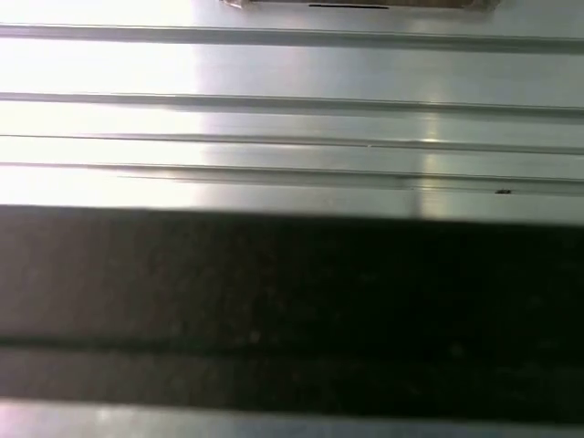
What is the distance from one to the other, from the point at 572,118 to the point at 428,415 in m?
0.180

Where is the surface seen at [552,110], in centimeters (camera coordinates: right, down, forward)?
(14.6, -6.2, 19.9)

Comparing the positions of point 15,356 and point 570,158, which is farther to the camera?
point 570,158

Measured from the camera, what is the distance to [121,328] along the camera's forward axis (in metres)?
0.134

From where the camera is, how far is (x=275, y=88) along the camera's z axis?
0.659ft

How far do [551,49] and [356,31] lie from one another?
109 millimetres

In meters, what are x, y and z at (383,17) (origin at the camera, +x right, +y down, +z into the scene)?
(0.053, -0.115, 0.202)

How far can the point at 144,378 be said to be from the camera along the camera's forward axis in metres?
0.134

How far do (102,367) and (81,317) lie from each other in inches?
0.80

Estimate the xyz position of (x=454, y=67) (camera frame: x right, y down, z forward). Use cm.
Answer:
(9.2, -8.6, 20.0)

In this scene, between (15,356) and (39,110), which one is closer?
(15,356)

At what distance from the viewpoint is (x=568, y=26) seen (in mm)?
199

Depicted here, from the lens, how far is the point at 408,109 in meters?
0.201

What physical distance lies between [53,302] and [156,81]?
12.9 cm

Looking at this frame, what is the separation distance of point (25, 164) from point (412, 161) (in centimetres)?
21.9

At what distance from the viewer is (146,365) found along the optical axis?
134 millimetres

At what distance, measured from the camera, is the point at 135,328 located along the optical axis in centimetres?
13.4

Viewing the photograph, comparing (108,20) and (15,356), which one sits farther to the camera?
(108,20)

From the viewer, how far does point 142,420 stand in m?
0.132

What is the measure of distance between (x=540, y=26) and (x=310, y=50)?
0.129m

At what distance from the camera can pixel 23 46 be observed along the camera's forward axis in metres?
0.205
